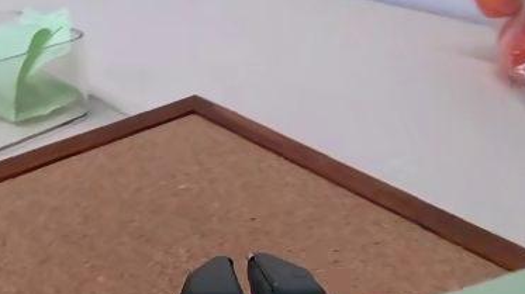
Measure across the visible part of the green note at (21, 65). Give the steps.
Real span ≈ 6.9 cm
Edge pixels: (15, 23), (30, 118)
Span in pixels = √((30 − 15)² + (118 − 23)²) = 96 px
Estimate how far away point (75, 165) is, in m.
0.304
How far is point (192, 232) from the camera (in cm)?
25.0
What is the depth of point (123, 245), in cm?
24.3
